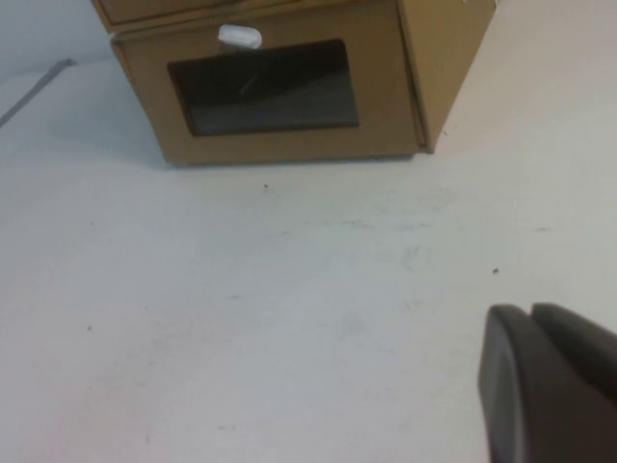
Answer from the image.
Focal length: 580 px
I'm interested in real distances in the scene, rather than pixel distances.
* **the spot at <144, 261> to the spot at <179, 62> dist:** 18.1cm.
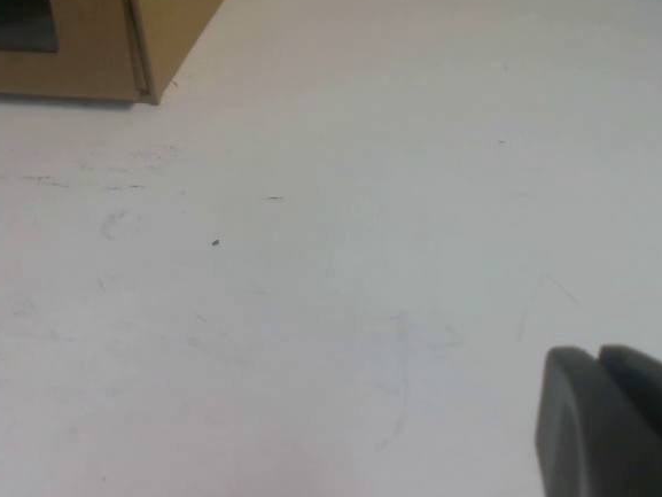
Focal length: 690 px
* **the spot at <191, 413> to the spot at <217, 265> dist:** 8.7cm.
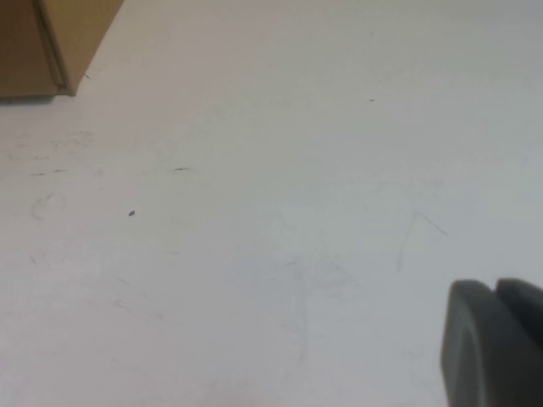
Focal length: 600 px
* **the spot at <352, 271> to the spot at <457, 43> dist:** 25.7cm.
